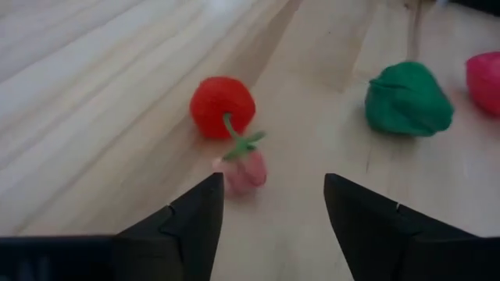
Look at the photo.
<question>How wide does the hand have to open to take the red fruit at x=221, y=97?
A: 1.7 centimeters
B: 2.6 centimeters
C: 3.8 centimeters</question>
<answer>C</answer>
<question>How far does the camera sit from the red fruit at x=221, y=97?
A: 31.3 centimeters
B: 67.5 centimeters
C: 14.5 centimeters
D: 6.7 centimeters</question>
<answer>C</answer>
